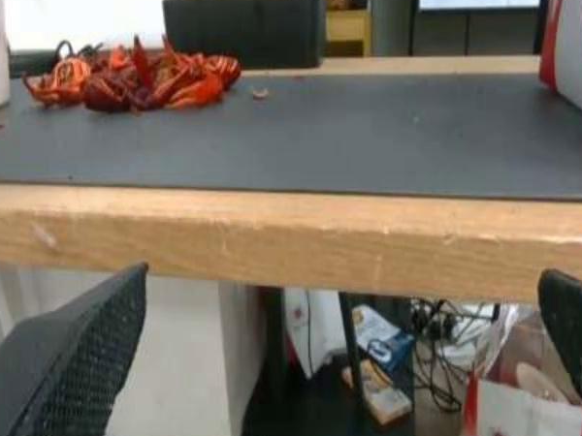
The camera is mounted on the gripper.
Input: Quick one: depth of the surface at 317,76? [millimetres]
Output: 599
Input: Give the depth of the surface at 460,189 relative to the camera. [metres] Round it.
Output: 0.22
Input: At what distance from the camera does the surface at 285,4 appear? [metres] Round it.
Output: 0.69
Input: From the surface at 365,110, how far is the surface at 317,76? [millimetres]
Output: 215
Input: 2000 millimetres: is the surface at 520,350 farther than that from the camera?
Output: no
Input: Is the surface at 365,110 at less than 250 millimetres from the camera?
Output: no
